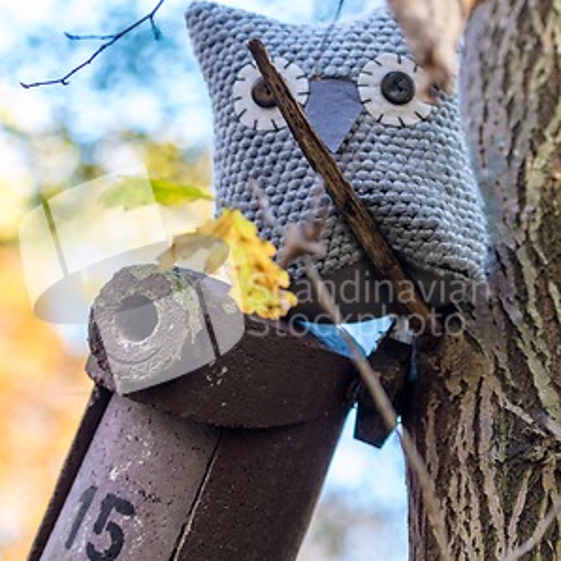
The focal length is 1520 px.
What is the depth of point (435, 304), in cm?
116.6
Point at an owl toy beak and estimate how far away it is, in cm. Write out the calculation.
Position in the image: (334, 110)
Opposite edges: (332, 78), (334, 151)
Size in the image = √((334 − 332)² + (151 − 78)²) = 73 px
Real size ≈ 5.4 cm
Distance from the camera = focal length × real size / size in the image = 1520 × 5.4 / 73 = 112.4 cm
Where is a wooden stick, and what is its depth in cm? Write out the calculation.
Position in the image: (343, 191)
Opposite edges: (249, 44), (430, 330)
Size in the image = √((430 − 249)² + (330 − 44)²) = 338 px
Real size ≈ 24.0 cm
Distance from the camera = focal length × real size / size in the image = 1520 × 24.0 / 338 = 107.9 cm
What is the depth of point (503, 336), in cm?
117.4
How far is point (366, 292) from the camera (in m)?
1.132
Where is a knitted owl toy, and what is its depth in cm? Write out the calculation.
Position in the image: (360, 142)
Opposite edges: (206, 2), (473, 288)
Size in the image = √((473 − 206)² + (288 − 2)²) = 391 px
Real size ≈ 28.9 cm
Distance from the camera = focal length × real size / size in the image = 1520 × 28.9 / 391 = 112.3 cm
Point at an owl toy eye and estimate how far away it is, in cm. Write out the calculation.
Position in the image: (392, 91)
Opposite edges: (373, 59), (413, 123)
Size in the image = √((413 − 373)² + (123 − 59)²) = 75 px
Real size ≈ 5.5 cm
Distance from the camera = focal length × real size / size in the image = 1520 × 5.5 / 75 = 111.5 cm
